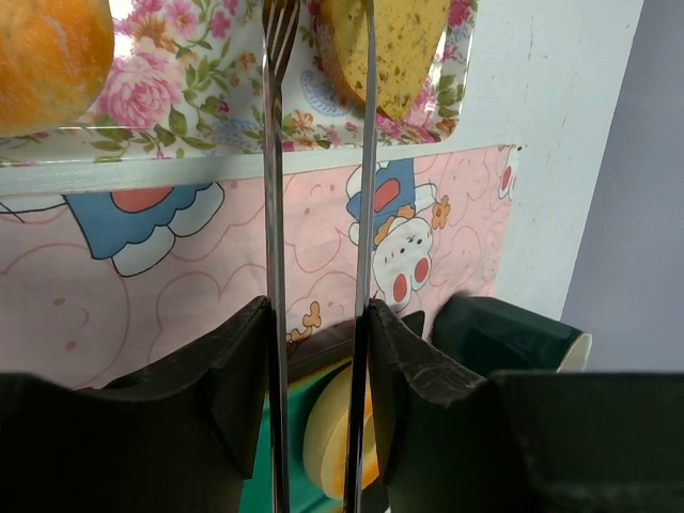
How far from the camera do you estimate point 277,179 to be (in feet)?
0.480

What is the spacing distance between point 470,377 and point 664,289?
707mm

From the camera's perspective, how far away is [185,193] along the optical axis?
0.188 m

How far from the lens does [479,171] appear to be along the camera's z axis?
0.355 m

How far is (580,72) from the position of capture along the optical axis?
1.435 ft

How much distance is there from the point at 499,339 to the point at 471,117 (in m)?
0.177

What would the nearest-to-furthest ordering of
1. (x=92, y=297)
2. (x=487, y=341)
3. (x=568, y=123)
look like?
(x=92, y=297) < (x=487, y=341) < (x=568, y=123)

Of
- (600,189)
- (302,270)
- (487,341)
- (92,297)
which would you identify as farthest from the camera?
(600,189)

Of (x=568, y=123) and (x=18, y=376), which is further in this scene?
(x=568, y=123)

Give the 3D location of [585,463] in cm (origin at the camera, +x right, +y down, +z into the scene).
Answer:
(1.8, 1.5, 3.0)

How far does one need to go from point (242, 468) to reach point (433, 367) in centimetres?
5.3

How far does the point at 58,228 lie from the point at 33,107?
5.6 centimetres

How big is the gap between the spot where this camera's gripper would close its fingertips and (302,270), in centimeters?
10.3

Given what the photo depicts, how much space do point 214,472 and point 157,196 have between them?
0.435 ft

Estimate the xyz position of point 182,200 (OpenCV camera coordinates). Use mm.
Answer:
(-68, -27, 188)

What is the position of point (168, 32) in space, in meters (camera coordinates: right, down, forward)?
(-0.064, -0.088, 0.161)

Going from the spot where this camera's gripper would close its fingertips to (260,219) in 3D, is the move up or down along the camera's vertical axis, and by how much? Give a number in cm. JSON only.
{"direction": "up", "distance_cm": 3.8}

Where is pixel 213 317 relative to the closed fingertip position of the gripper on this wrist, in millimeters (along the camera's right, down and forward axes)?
(-58, 13, 69)

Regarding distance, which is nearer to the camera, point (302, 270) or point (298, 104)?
point (298, 104)

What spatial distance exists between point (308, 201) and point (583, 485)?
0.216 metres

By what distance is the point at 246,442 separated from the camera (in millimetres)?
105

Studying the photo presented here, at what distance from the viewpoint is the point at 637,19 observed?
1.638ft

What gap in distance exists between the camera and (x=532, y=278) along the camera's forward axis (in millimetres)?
526

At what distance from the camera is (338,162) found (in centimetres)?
24.3

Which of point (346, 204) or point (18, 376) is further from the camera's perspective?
point (346, 204)

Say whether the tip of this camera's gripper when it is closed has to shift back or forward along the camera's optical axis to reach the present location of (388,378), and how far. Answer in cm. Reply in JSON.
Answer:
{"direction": "back", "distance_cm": 6.9}

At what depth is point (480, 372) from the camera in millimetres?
347
